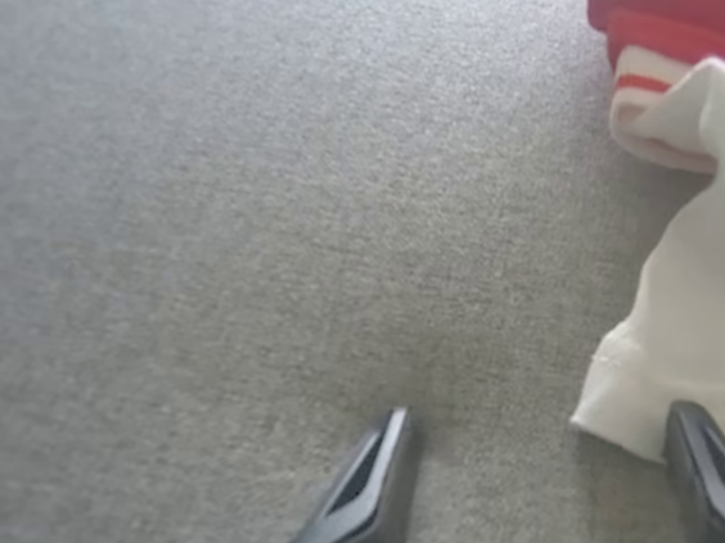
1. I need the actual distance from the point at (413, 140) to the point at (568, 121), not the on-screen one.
around 3.5 centimetres
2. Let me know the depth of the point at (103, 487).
around 10.4 centimetres
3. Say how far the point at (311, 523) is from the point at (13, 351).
around 6.8 centimetres
